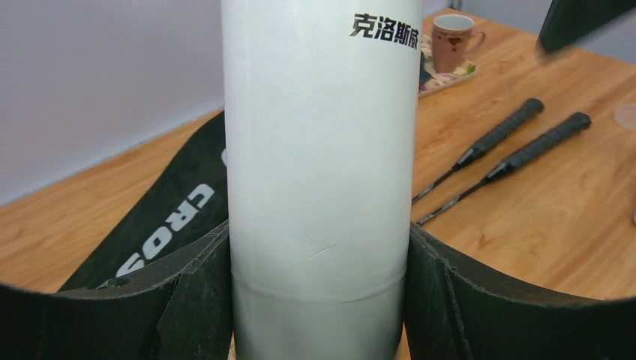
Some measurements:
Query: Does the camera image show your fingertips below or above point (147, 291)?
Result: above
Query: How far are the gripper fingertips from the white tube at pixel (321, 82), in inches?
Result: 3.2
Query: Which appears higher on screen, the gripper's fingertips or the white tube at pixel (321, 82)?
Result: the white tube at pixel (321, 82)
